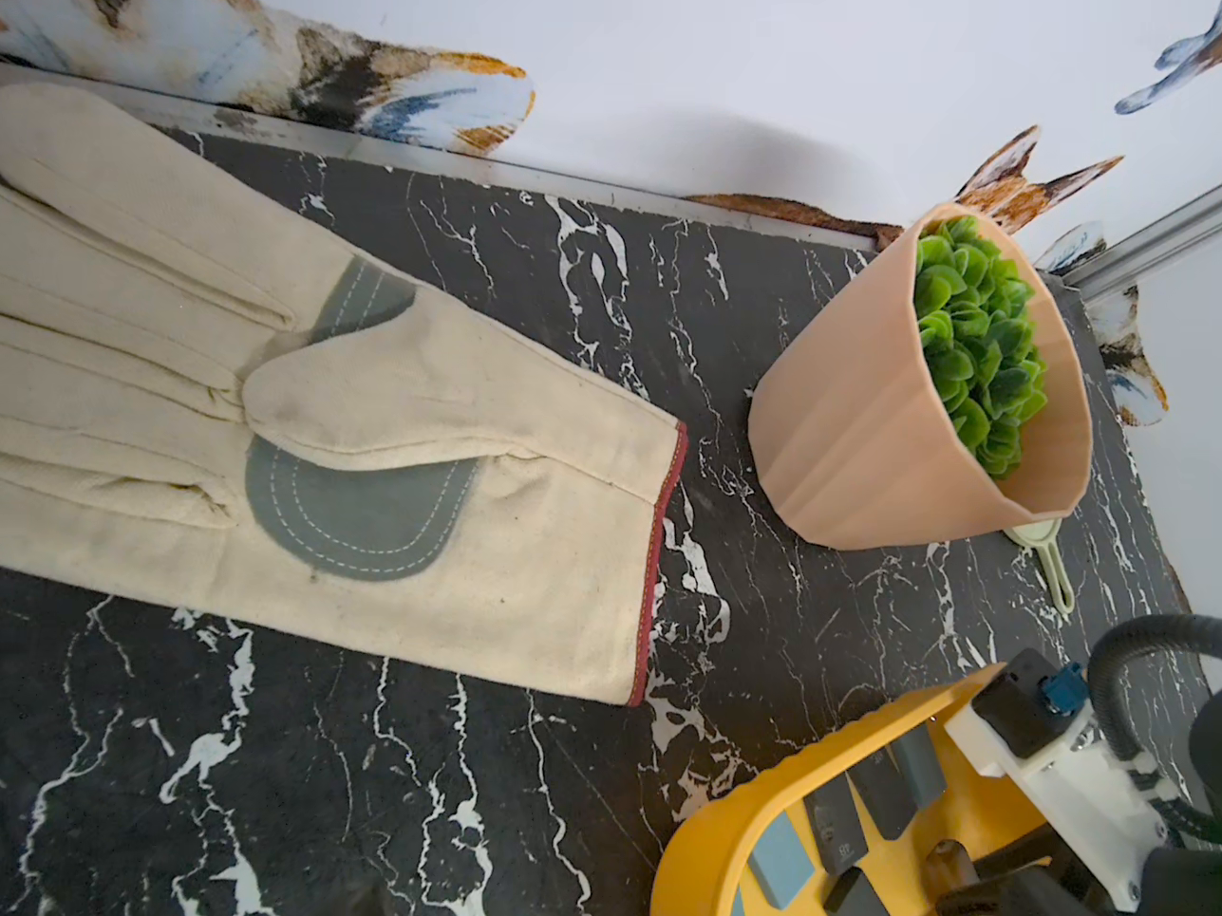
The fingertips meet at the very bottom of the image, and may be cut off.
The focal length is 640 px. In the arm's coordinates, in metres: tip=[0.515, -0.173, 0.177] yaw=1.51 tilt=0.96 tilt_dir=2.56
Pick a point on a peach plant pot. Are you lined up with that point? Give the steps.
Peach plant pot: pixel (879, 438)
Spot straight below the gripper: (437, 831)
Gap right in the image ~ 0.127 m
Gap up in the image ~ 0.138 m
Image right, in the arm's axes = (cos(yaw), sin(yaw)) = (cos(1.51), sin(1.51)) = (0.061, 0.998)
Image up, in the arm's axes = (-sin(yaw), cos(yaw)) = (-0.998, 0.061)
Move = gap right * image right + gap up * image up = 0.127 * (0.061, 0.998) + 0.138 * (-0.998, 0.061) = (-0.130, 0.135) m
New position = tip + move = (0.515, -0.173) + (-0.130, 0.135) = (0.385, -0.038) m
Distance to move = sqrt((-0.130)**2 + 0.135**2) = 0.187 m
Lined up (within 0.02 m)? 0.187 >= 0.02, so no
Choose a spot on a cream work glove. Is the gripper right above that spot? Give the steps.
Cream work glove: pixel (258, 416)
Spot straight below the gripper: (437, 831)
Gap right in the image ~ -0.074 m
Gap up in the image ~ 0.120 m
Image right, in the arm's axes = (cos(yaw), sin(yaw)) = (cos(1.51), sin(1.51)) = (0.061, 0.998)
Image up, in the arm's axes = (-sin(yaw), cos(yaw)) = (-0.998, 0.061)
Move = gap right * image right + gap up * image up = -0.074 * (0.061, 0.998) + 0.120 * (-0.998, 0.061) = (-0.124, -0.067) m
New position = tip + move = (0.515, -0.173) + (-0.124, -0.067) = (0.391, -0.240) m
Distance to move = sqrt((-0.124)**2 + (-0.067)**2) = 0.141 m
Lined up (within 0.02 m)? 0.141 >= 0.02, so no
